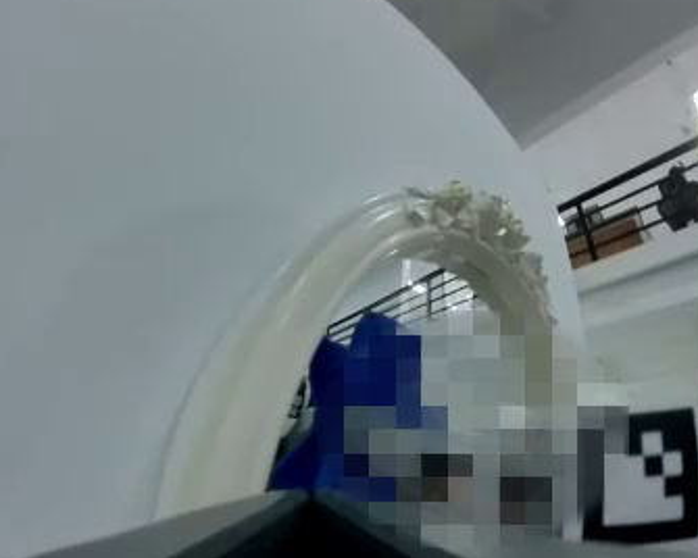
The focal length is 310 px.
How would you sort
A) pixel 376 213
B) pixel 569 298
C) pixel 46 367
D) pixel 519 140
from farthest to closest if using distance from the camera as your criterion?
pixel 519 140 → pixel 569 298 → pixel 376 213 → pixel 46 367

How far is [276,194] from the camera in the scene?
0.23 meters

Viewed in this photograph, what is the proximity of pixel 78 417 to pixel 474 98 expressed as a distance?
93.0 centimetres

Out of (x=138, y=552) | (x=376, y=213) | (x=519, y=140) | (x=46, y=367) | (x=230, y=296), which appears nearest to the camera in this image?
(x=138, y=552)

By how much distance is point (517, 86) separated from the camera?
10.615 ft

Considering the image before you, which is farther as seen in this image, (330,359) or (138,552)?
(330,359)

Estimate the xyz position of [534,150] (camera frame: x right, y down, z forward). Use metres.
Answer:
(2.274, -1.613, 3.644)

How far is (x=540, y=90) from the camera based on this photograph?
312.0 centimetres

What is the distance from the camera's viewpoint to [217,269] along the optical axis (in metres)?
0.18

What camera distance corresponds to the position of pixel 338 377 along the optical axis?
191 mm

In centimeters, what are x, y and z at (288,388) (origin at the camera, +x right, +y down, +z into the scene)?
(-3.2, 5.9, 15.9)

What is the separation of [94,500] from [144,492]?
0.03 meters

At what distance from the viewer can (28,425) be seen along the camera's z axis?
0.09m

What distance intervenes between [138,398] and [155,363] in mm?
21

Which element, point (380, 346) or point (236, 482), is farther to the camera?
point (380, 346)

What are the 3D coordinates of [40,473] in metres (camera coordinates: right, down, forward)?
(-0.147, 0.089, 0.089)

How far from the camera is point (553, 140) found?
3424 millimetres

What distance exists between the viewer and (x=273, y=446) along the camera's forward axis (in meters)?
0.14

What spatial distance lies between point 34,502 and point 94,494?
0.03m

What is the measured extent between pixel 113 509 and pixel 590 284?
297.4 centimetres

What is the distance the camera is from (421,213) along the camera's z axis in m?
0.29

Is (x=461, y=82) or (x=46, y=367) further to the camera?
(x=461, y=82)

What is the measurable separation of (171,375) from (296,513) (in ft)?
0.34
